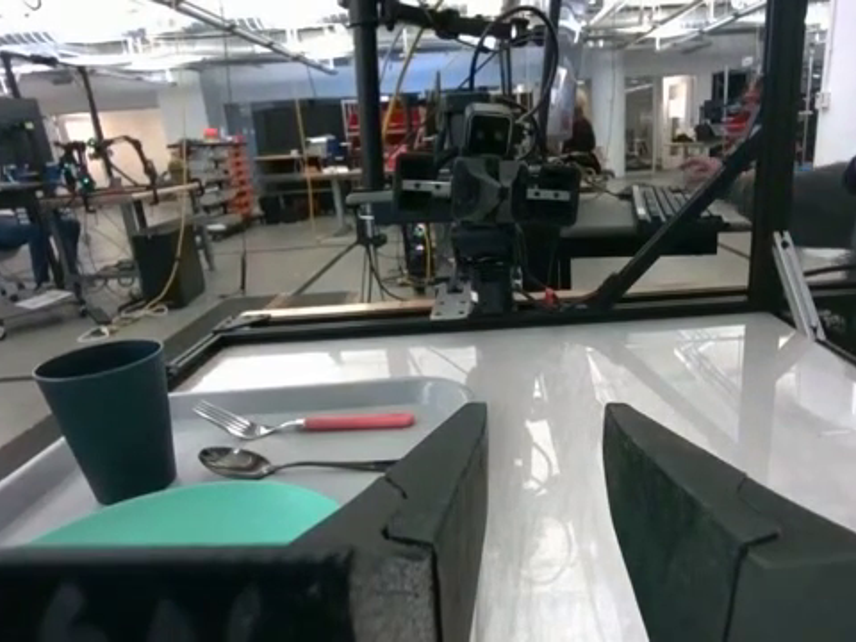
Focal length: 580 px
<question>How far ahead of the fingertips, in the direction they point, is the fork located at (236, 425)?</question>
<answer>31.7 cm</answer>
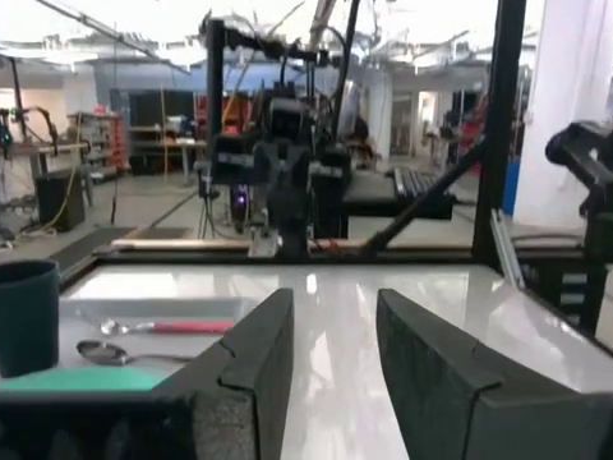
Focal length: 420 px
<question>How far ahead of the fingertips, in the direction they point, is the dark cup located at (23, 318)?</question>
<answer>24.4 cm</answer>
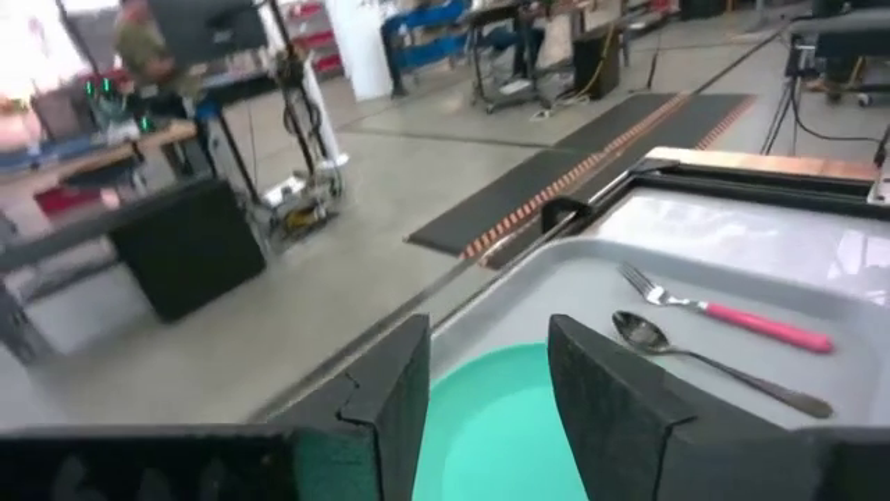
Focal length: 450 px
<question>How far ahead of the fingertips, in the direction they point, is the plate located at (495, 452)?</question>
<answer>18.2 cm</answer>
